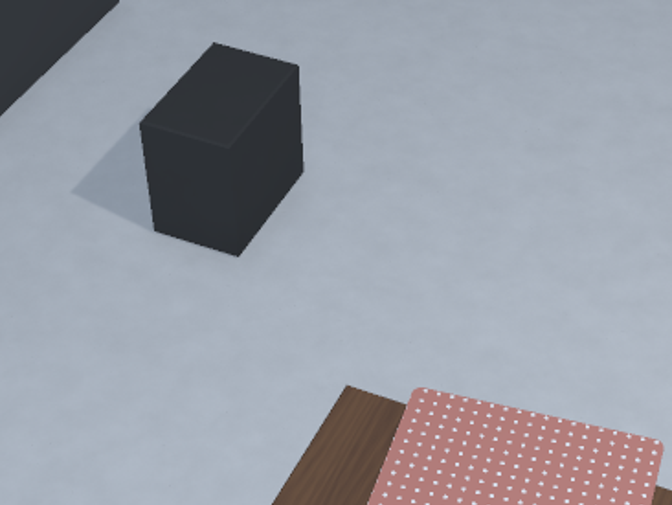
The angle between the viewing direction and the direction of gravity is 48°.
